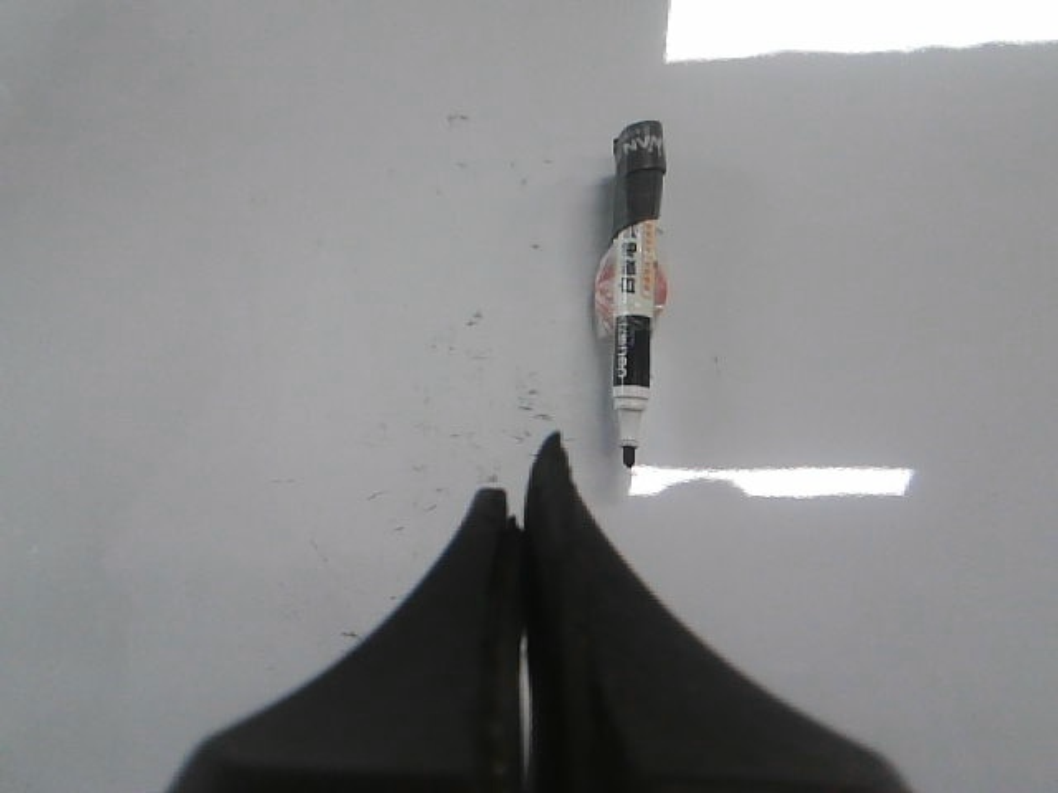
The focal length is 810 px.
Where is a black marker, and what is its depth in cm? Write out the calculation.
Pixel: (640, 144)
Edge pixels: (634, 463), (640, 123)
Apparent span = √((640 - 634)² + (463 - 123)²) = 340 px
Physical span ≈ 13.8 cm
Depth = focal length × physical span / apparent span = 810 × 13.8 / 340 = 32.9 cm
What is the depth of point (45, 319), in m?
0.366
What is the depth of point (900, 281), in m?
0.343
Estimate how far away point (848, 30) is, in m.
0.368
